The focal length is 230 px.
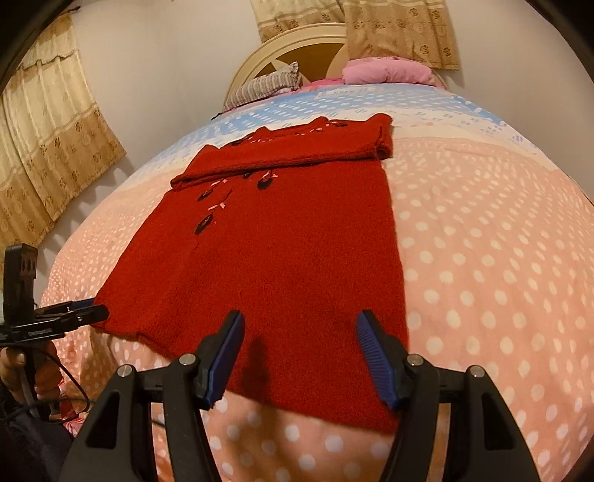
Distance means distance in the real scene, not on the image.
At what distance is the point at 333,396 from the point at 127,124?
2.327 meters

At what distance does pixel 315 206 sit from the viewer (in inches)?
7.84

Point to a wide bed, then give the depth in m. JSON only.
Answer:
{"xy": [483, 260], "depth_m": 0.120}

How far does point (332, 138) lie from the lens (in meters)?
0.318

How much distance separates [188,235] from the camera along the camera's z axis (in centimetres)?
23.4

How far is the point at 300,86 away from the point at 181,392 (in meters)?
1.914

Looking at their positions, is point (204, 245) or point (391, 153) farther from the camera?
point (391, 153)

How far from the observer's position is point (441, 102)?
493 mm

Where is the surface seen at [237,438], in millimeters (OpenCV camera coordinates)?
(-37, 109, 100)

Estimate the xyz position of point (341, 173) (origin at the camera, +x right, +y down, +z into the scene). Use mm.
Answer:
(47, -90, 236)

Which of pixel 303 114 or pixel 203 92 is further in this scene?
pixel 203 92

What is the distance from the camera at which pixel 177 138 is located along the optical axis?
74.46 inches

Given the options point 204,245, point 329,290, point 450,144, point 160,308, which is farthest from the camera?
point 450,144

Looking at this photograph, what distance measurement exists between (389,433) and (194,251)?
213 millimetres

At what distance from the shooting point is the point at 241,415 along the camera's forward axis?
110 millimetres

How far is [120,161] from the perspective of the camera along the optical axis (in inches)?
54.08

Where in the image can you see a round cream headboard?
(297, 41)

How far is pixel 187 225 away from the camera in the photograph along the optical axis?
24.9cm

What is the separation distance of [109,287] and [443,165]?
17.91 inches
